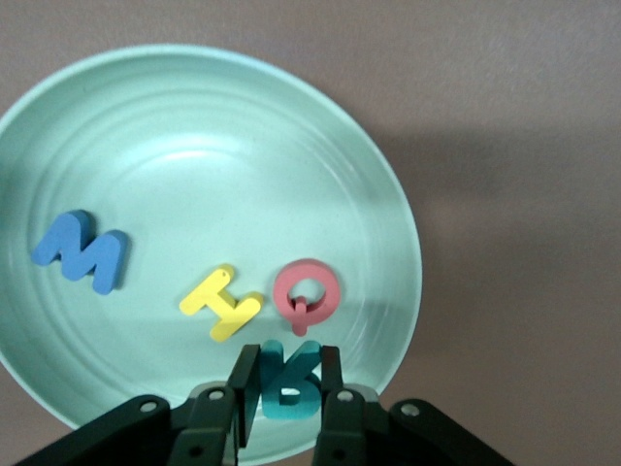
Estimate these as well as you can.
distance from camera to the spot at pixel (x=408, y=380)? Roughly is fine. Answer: 210 millimeters
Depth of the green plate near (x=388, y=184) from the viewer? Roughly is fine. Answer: 152 millimeters
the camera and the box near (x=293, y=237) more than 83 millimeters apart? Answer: No box in view, so I can't say.
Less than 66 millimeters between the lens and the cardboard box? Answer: I don't see any cardboard box in this image.
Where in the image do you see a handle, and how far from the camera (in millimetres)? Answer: No handle in view, so I can't say.
